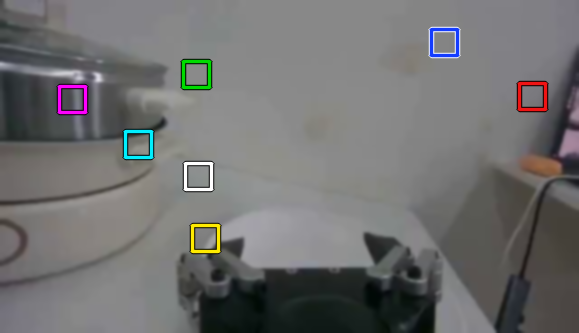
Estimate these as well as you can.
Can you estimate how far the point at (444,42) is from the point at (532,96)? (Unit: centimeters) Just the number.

21.0

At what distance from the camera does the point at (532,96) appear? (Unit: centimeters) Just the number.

59.7

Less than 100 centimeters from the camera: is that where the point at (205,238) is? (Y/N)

Y

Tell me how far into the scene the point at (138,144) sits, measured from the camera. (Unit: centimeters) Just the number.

32.5

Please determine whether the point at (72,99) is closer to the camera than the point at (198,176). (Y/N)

Y

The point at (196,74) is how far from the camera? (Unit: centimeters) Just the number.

65.6

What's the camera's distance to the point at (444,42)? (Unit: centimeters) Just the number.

58.8

